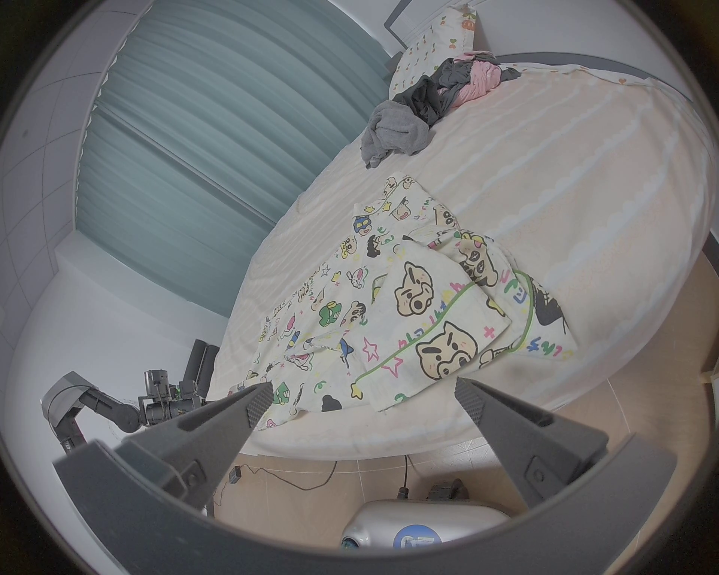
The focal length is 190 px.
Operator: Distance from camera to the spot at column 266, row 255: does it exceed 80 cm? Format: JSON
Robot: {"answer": true}
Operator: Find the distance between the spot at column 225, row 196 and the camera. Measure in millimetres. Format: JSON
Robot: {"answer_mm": 1383}
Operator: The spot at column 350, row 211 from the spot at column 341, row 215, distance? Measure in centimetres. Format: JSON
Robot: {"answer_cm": 4.8}
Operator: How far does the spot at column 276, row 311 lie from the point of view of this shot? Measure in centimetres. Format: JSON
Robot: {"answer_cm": 49.7}
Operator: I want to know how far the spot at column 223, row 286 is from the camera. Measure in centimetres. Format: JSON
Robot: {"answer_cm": 199.5}
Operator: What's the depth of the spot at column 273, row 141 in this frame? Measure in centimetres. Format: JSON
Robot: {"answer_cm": 119.6}
